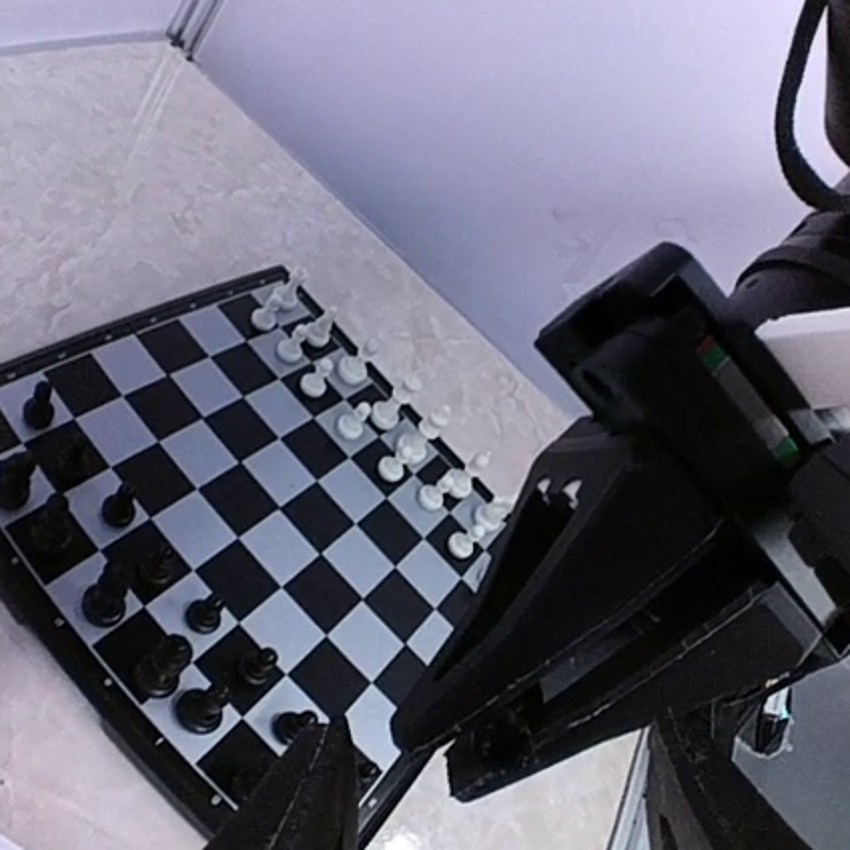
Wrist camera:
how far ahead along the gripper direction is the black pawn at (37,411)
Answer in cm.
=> About 18.9 cm along the axis.
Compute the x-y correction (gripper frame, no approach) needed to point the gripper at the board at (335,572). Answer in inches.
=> You'd move 3.1 in left and 5.6 in down.
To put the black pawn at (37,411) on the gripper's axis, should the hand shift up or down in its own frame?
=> It's down.
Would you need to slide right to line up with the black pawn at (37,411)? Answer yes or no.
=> no
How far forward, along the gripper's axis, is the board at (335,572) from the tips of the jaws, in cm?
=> Still 21.2 cm.
